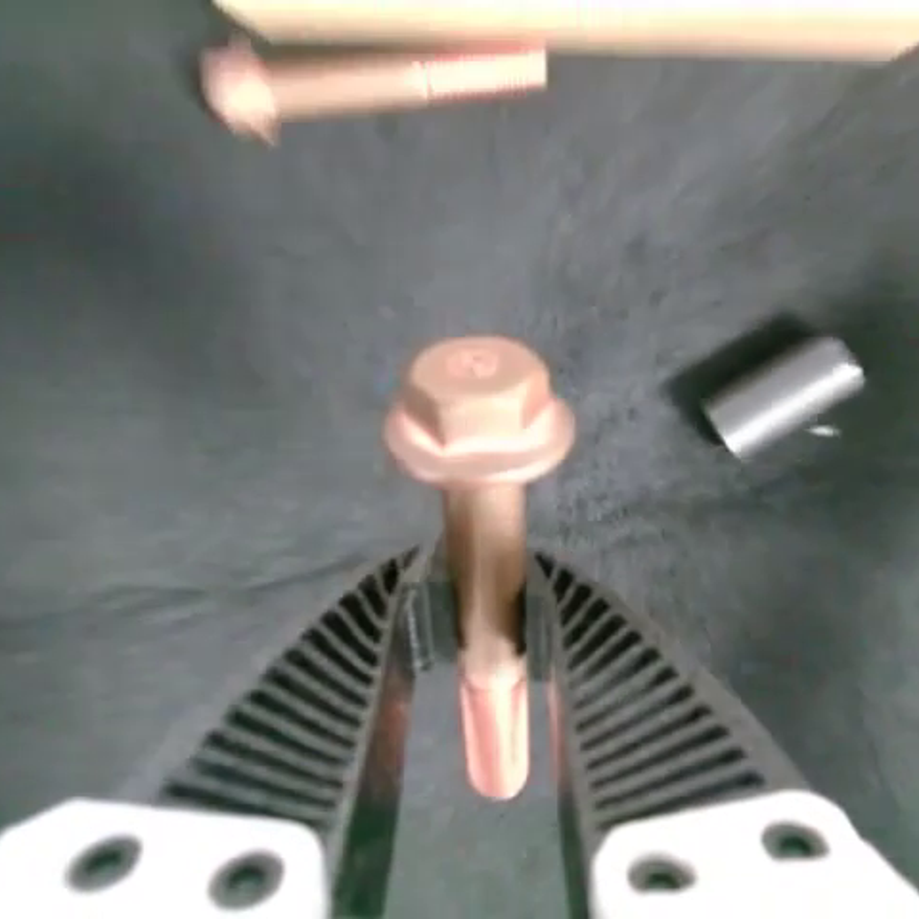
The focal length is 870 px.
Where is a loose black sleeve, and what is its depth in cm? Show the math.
Location: (778, 391)
Endpoints: (719, 435), (853, 355)
Size in pixels = √((853 − 719)² + (435 − 355)²) = 156 px
True size ≈ 3.5 cm
Distance = focal length × true size / size in pixels = 870 × 3.5 / 156 = 19.5 cm
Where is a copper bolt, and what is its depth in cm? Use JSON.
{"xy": [477, 427], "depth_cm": 10.4}
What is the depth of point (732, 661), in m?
0.230
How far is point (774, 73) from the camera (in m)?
0.185
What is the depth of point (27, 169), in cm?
19.1
